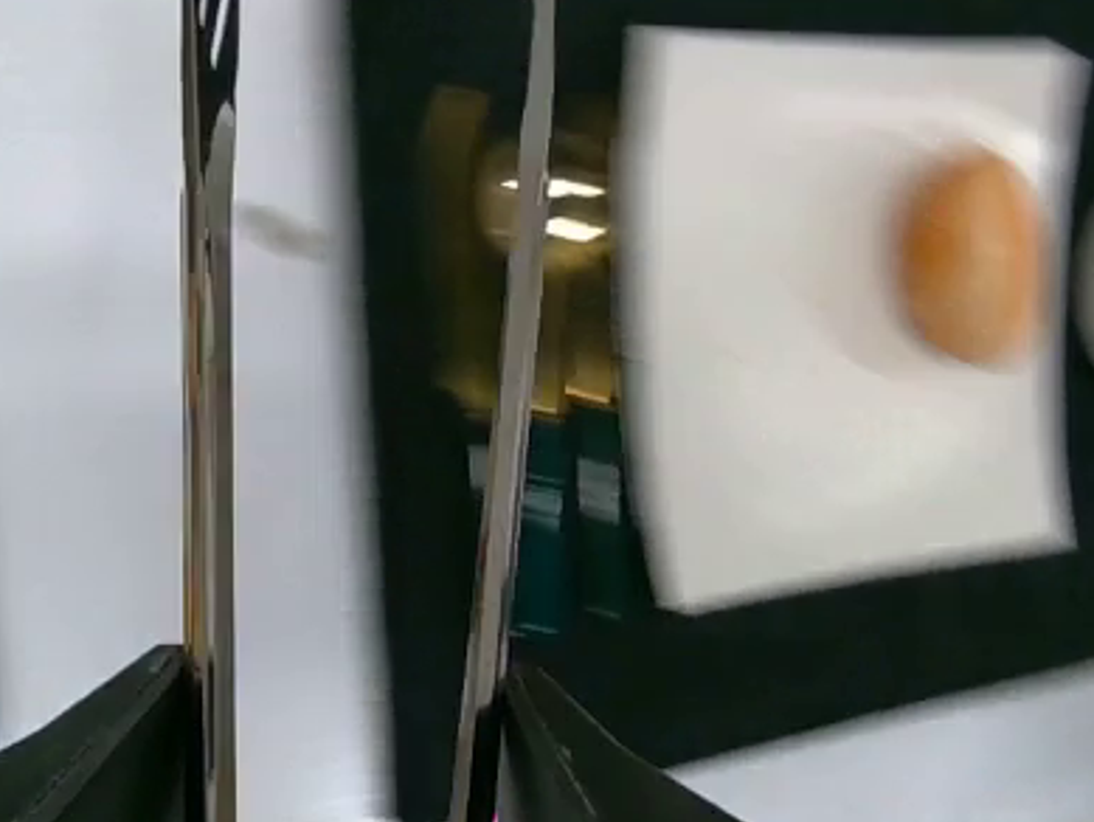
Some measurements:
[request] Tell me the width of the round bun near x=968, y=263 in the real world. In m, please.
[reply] Close to 0.05 meters.
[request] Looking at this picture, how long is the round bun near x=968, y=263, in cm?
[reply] I'd guess 8 centimeters.
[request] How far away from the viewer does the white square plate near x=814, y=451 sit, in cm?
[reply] That's 44 centimeters.
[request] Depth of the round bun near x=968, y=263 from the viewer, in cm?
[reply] Looks like 43 centimeters.
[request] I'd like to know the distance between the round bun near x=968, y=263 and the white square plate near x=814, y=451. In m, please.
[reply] The distance is about 0.09 meters.
